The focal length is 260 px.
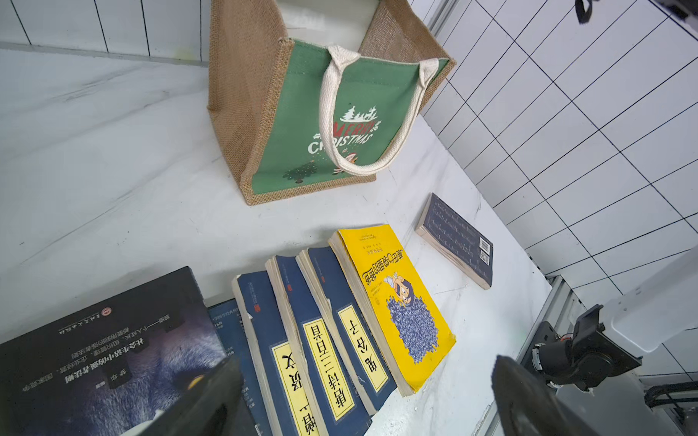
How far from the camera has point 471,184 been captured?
692 mm

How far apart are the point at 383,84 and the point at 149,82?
0.363m

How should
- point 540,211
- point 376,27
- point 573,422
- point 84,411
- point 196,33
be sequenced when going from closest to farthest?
point 573,422, point 84,411, point 376,27, point 196,33, point 540,211

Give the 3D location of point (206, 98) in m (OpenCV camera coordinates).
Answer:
(-0.232, -0.184, 0.440)

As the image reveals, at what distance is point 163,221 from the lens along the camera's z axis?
31.4 cm

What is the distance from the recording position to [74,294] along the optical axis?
0.250 metres

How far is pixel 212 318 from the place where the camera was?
0.251 m

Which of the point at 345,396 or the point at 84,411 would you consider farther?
the point at 345,396

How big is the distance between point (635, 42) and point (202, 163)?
805 mm

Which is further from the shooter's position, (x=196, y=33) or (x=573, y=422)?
(x=196, y=33)

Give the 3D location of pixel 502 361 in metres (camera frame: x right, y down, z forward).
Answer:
(0.053, 0.046, 0.085)

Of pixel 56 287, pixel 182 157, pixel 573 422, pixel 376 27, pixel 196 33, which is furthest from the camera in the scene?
pixel 196 33

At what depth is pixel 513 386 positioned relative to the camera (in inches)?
3.01

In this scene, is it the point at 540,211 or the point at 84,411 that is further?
the point at 540,211

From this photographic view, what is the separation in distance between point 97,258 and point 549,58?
869 millimetres

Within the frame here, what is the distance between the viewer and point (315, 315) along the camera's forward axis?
0.951 feet

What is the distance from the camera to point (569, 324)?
1.851ft

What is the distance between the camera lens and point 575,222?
60.6 cm

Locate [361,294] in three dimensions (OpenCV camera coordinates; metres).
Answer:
(0.017, 0.092, 0.326)

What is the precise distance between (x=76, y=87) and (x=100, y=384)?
35.4 cm

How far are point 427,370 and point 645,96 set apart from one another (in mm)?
649

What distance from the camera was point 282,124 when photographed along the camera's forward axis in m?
0.280

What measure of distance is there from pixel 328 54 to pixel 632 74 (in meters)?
0.648
